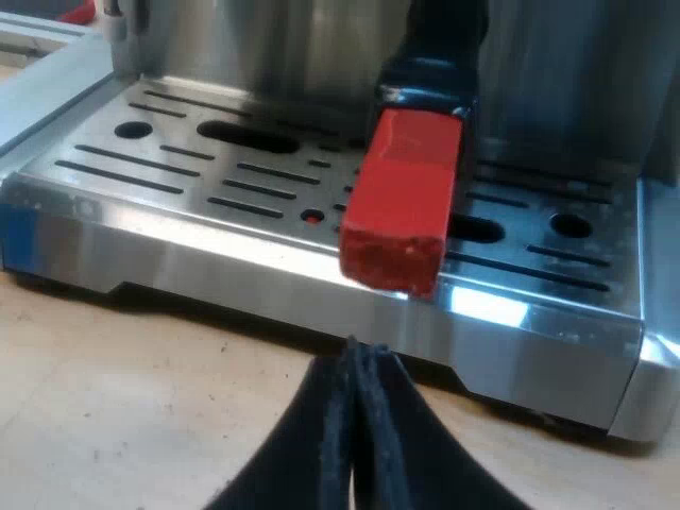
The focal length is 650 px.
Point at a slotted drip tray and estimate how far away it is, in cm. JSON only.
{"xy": [546, 233], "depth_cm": 28.5}
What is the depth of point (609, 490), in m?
0.255
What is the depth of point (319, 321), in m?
0.277
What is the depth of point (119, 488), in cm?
24.7
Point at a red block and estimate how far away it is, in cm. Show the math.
Position in the image: (395, 222)
Endpoints: (353, 192), (451, 208)
Size in pixels = √((451 - 353)² + (208 - 192)²) = 99 px
Actual size ≈ 2.2 cm
Distance = focal length · actual size / size in pixels = 650 · 2.2 / 99 = 14.4 cm
